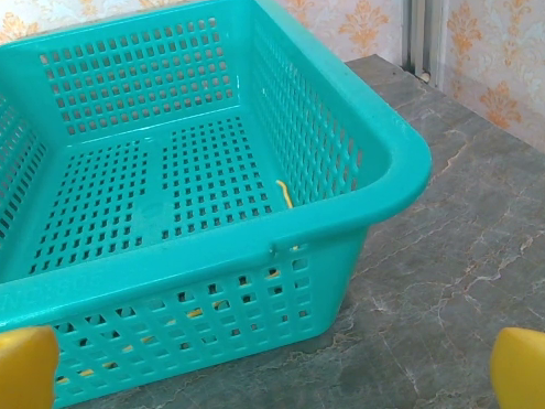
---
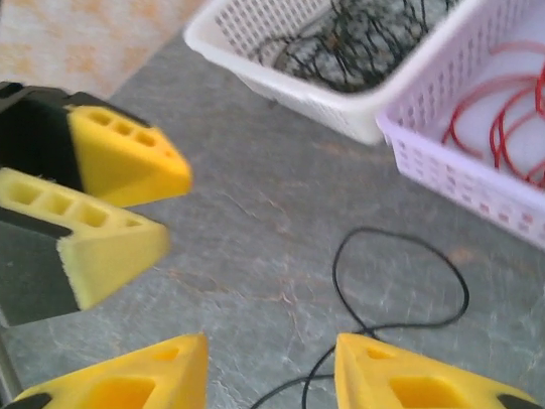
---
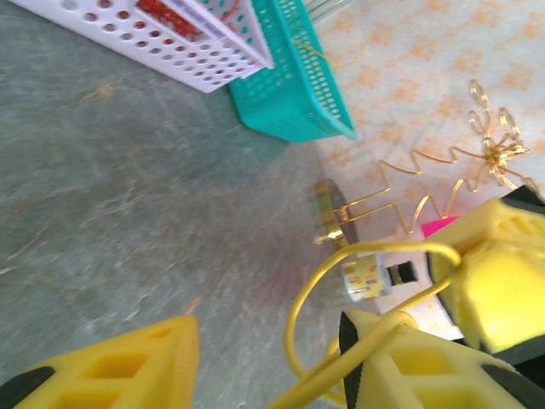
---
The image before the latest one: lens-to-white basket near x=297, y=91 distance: 32.1 cm
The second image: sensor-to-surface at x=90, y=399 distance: 6.5 cm
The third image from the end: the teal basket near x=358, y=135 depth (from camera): 17.4 cm
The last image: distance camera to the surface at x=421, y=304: 71.4 cm
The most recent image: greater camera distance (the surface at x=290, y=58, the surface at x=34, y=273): the surface at x=290, y=58
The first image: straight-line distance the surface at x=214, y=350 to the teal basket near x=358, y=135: 11.0 cm
